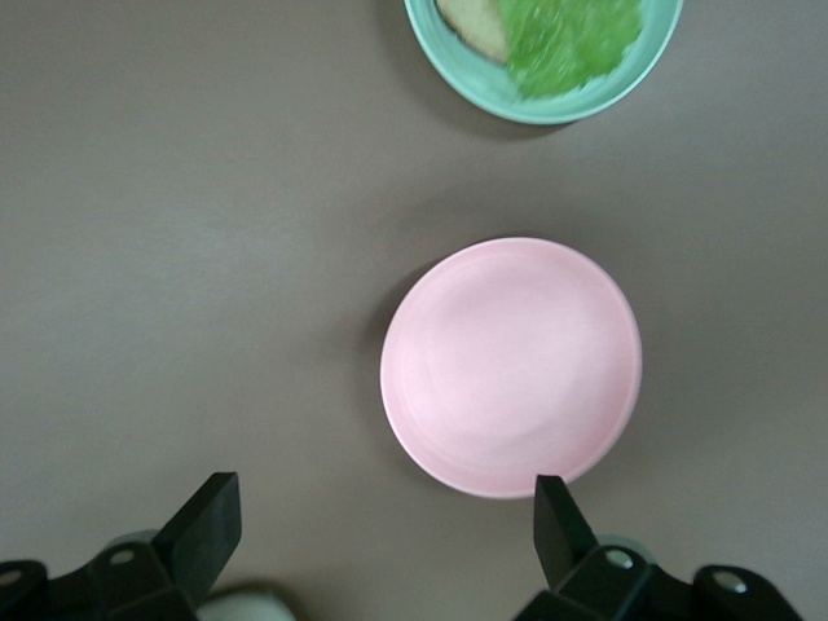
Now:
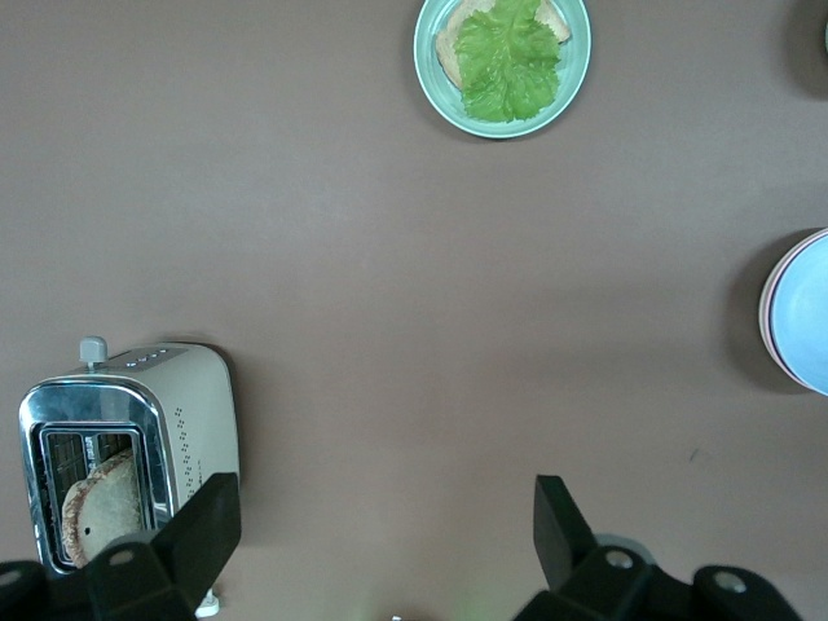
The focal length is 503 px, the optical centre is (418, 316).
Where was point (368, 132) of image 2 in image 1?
[373, 175]
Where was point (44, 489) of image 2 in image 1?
out of view
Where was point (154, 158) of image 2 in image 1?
[34, 341]
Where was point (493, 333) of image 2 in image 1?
[651, 397]
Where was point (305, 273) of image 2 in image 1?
[353, 423]
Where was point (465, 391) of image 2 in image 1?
[636, 491]
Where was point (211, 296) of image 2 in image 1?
hidden
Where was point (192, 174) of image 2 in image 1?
[110, 342]
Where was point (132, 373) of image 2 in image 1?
out of view
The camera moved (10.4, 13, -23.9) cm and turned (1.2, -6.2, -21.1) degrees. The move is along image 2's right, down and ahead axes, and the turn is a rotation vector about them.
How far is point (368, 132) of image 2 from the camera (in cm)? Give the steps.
In image 1: (373, 175)
Lens distortion: small
Corrected for the turn = (373, 175) rotated by (-1.2, 6.2, 21.1) degrees = (478, 189)
Parallax in x = 478 - 368 = 110 px
Pixels from centre = 478 - 418 = 60 px
Depth = (focal length * move right - pixels from centre * move ahead) / parallax = (503 * 10.4 - 60 * (-23.9)) / 110 = (5231.2 - (-1434)) / 110 = 6665.2 / 110 = 60.6 cm
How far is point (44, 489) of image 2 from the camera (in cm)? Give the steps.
In image 1: out of view, so can't triangulate
Estimated depth ≈ 51.8 cm
